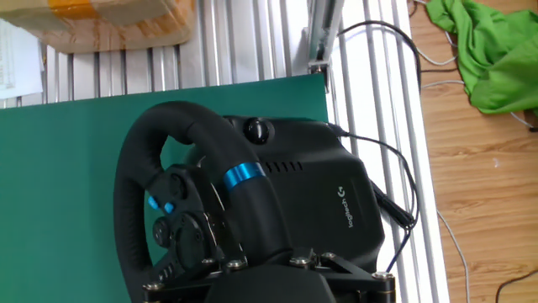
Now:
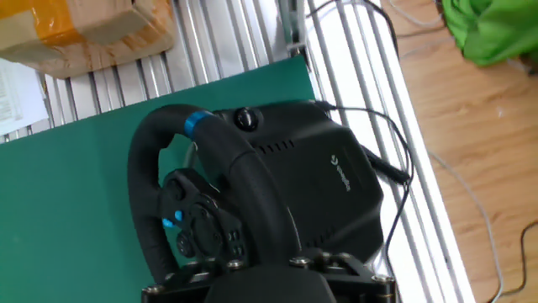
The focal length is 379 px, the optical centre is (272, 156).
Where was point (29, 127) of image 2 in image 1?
[20, 98]
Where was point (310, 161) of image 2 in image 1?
[317, 188]
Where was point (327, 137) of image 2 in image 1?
[337, 165]
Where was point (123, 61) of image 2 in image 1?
[134, 46]
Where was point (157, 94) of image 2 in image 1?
[163, 88]
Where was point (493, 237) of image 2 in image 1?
[470, 287]
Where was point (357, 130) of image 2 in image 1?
[366, 162]
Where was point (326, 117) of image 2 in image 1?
[339, 143]
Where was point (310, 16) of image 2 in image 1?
[338, 36]
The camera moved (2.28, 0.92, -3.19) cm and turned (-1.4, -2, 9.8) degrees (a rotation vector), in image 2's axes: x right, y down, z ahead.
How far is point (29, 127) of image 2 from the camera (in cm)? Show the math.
Same point in image 1: (20, 98)
Lens distortion: small
Without the rotation = (20, 98) rotated by (1.4, 2, -9.8) degrees = (31, 132)
Parallax in y = 132 − 127 = 5 px, too small to triangulate
Depth ≈ 59.8 cm
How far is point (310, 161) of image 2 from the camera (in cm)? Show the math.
Same point in image 1: (317, 188)
Lens distortion: small
Without the rotation = (317, 188) rotated by (1.4, 2, -9.8) degrees = (334, 170)
Parallax in x = 334 − 310 = 24 px
Pixels from centre = 334 − 272 = 62 px
Depth = (focal length × move right − pixels from centre × move ahead) ÷ parallax = (379 × 2.28 − 62 × (-3.19)) ÷ 24 = (864.12 − (-197.78)) ÷ 24 = 1061.9 ÷ 24 = 44.2 cm
